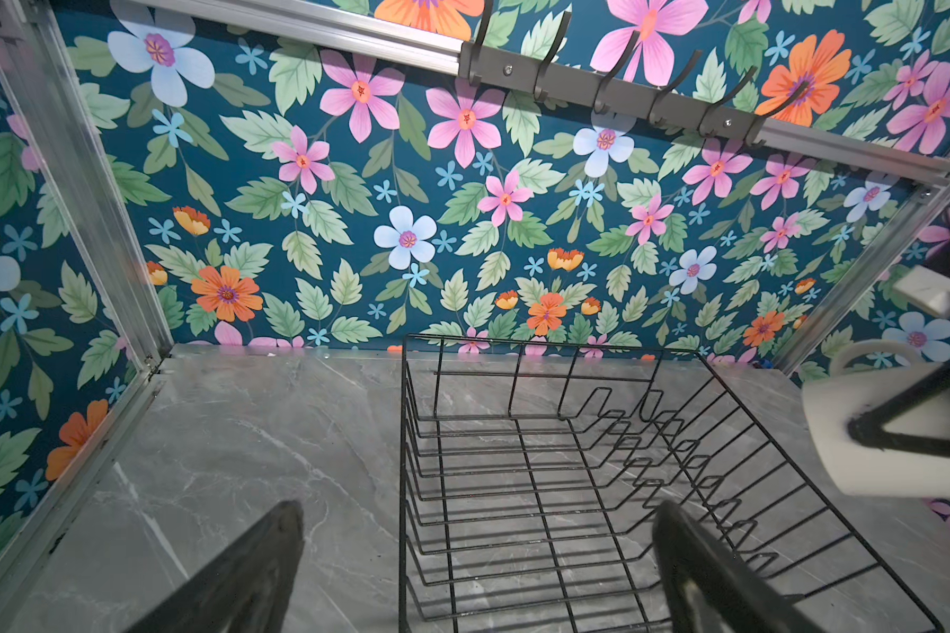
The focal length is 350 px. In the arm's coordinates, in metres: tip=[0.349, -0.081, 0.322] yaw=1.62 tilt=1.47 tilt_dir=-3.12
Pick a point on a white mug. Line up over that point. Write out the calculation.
White mug: pixel (868, 470)
Where the gripper would land: below the picture
Error right in the picture ≈ 0.306 m
Error up in the picture ≈ 0.106 m
Picture right, in the arm's axes = (cos(yaw), sin(yaw)) = (cos(1.62), sin(1.62)) = (-0.049, 0.999)
Picture up, in the arm's axes = (-sin(yaw), cos(yaw)) = (-0.999, -0.049)
Move = error right × picture right + error up × picture up = 0.306 × (-0.049, 0.999) + 0.106 × (-0.999, -0.049) = (-0.121, 0.301) m
New position = tip + move = (0.349, -0.081) + (-0.121, 0.301) = (0.228, 0.220) m
Length of the move = √((-0.121)² + 0.301²) = 0.324 m
Lined up before the move (within 0.02 m)? 0.324 ≥ 0.02, so no
